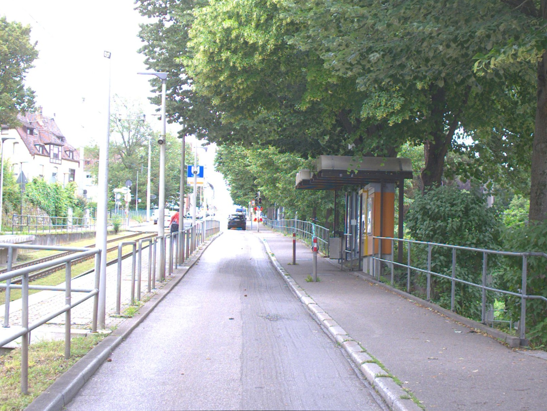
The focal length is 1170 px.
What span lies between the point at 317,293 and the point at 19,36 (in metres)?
61.8

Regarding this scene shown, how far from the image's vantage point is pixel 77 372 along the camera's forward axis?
10.0 metres

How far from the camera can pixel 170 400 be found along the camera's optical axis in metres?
8.92

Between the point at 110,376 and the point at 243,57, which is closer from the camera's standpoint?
the point at 110,376

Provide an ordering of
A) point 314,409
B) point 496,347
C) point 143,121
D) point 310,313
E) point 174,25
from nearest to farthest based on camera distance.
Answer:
point 314,409, point 496,347, point 310,313, point 174,25, point 143,121

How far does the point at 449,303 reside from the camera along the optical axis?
66.8 ft

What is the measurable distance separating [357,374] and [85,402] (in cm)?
278

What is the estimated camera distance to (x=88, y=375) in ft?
31.4

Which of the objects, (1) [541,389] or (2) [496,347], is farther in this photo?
(2) [496,347]

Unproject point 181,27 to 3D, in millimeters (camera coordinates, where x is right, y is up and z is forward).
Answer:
(-2514, 4800, 31852)

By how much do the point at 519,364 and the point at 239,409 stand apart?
11.7 ft

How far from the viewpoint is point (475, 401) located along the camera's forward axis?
8451 mm

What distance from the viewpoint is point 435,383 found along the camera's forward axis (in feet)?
30.8

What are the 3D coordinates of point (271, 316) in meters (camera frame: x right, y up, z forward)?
(-0.02, -1.61, 17.14)

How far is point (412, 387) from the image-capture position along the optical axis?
9.22m

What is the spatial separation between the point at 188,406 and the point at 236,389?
2.85 ft

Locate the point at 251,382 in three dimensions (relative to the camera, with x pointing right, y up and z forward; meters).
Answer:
(-0.19, -1.47, 9.86)

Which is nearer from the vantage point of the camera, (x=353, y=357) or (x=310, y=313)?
(x=353, y=357)

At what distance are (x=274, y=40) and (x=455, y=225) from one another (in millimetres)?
4953

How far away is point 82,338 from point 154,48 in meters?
19.7

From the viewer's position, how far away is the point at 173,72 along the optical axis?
2947cm

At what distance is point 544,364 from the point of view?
11090 millimetres

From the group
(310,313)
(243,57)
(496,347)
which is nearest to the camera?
(496,347)
